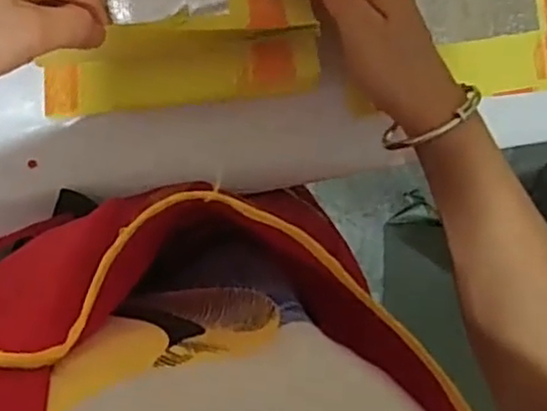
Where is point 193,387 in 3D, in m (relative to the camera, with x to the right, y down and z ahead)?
(-0.021, 0.046, 0.184)

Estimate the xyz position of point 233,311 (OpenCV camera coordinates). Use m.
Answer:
(-0.014, 0.034, 0.230)

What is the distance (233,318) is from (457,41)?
11.51 inches

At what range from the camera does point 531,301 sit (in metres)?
0.338

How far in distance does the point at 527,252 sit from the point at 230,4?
0.208 metres

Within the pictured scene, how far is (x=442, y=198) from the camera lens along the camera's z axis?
36.7 centimetres

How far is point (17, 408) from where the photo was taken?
6.86 inches

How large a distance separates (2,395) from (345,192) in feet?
3.897

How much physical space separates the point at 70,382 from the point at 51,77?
23.7 centimetres

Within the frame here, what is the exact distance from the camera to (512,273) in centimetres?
34.4

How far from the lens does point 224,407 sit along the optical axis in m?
0.179

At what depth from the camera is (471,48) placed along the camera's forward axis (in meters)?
0.440

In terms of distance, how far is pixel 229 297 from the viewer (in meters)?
0.241

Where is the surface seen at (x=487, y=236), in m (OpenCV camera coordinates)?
(0.108, 0.014, 0.349)

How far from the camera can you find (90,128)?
1.315ft

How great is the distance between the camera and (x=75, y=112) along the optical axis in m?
0.372
